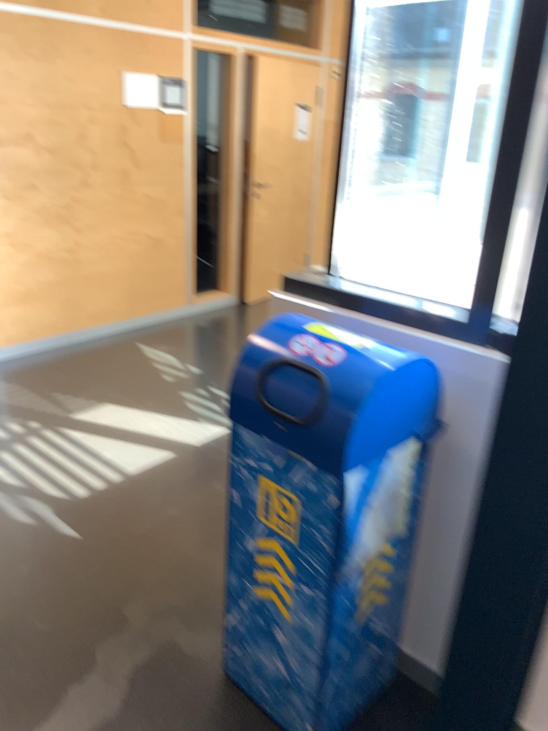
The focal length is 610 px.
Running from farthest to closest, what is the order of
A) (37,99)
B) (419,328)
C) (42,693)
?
(37,99)
(42,693)
(419,328)

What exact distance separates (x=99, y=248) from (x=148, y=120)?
98 cm

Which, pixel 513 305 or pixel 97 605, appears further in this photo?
pixel 97 605

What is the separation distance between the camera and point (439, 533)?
161 cm

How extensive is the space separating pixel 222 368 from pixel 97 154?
1673 mm

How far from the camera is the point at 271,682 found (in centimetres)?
163

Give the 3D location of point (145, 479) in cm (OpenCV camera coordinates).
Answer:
(-58, 55, 275)

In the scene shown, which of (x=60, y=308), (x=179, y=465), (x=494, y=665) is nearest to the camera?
(x=494, y=665)

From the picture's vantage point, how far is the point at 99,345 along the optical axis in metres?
4.26

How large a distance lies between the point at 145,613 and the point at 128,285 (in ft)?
9.82

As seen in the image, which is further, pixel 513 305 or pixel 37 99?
pixel 37 99

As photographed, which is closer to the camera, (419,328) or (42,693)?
(419,328)

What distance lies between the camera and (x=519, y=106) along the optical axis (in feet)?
4.29

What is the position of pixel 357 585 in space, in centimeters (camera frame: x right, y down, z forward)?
(20, 54, 144)

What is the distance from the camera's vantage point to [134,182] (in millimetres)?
4367

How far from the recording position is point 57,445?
3002 mm

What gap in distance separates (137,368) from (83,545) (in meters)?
1.76

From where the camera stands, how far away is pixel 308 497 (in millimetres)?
1367

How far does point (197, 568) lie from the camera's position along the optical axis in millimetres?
2246

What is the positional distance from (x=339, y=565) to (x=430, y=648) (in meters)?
0.61

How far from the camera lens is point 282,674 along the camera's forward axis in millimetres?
1598

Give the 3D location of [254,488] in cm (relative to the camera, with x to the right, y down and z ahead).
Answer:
(-5, 32, 150)

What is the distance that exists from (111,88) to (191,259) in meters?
1.40
